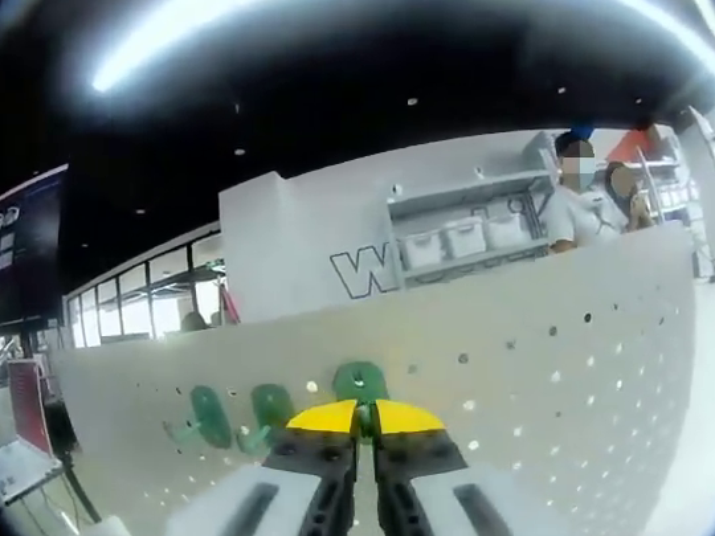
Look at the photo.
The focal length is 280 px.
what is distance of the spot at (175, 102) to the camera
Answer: 158 centimetres
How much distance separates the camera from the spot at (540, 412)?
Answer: 11 centimetres
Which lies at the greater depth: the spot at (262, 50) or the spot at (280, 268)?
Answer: the spot at (280, 268)
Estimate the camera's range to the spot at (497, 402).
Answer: 12 centimetres
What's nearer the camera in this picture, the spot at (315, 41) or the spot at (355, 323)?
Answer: the spot at (355, 323)
